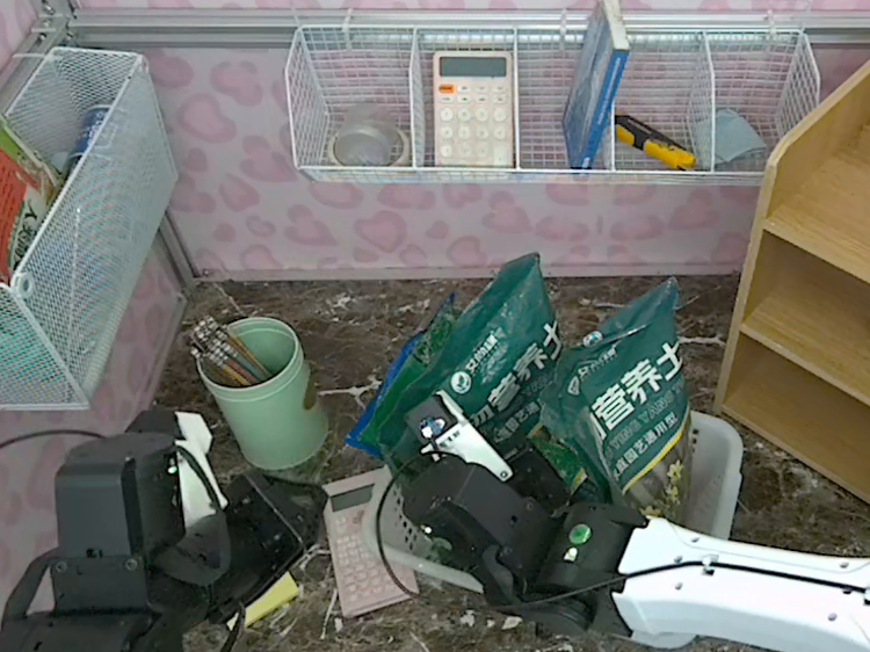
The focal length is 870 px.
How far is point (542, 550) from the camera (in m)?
0.62
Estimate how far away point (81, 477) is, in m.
0.46
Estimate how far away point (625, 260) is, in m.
1.27
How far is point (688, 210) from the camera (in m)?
1.19
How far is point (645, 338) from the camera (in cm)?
79.0
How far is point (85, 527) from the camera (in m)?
0.46
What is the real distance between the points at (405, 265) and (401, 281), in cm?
3.7
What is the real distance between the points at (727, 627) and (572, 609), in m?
0.10
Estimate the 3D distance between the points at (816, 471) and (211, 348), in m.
0.69
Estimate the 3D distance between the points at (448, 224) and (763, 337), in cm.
49.3
